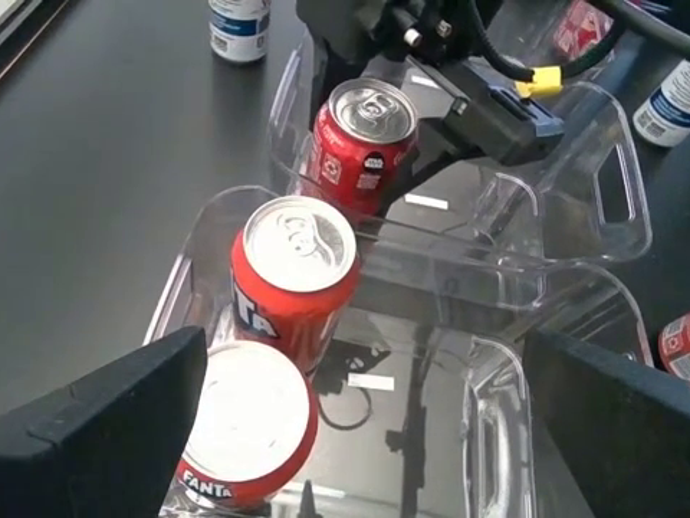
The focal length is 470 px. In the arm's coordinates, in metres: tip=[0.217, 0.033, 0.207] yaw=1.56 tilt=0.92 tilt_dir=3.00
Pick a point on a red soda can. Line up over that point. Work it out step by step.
Red soda can: pixel (295, 246)
Spot straight below the gripper: (318, 438)
Gap right in the picture ≈ -0.014 m
Gap up in the picture ≈ 0.086 m
Picture right, in the arm's axes = (cos(yaw), sin(yaw)) = (cos(1.56), sin(1.56)) = (0.011, 1.000)
Picture up, in the arm's axes = (-sin(yaw), cos(yaw)) = (-1.000, 0.011)
Move = gap right · picture right + gap up · picture up = -0.014 · (0.011, 1.000) + 0.086 · (-1.000, 0.011) = (-0.086, -0.013) m
Goal = tip + move = (0.217, 0.033) + (-0.086, -0.013) = (0.131, 0.020) m
Distance to move = √((-0.086)² + (-0.013)²) = 0.087 m
Lined up before the move (within 0.02 m)? 0.087 ≥ 0.02, so no
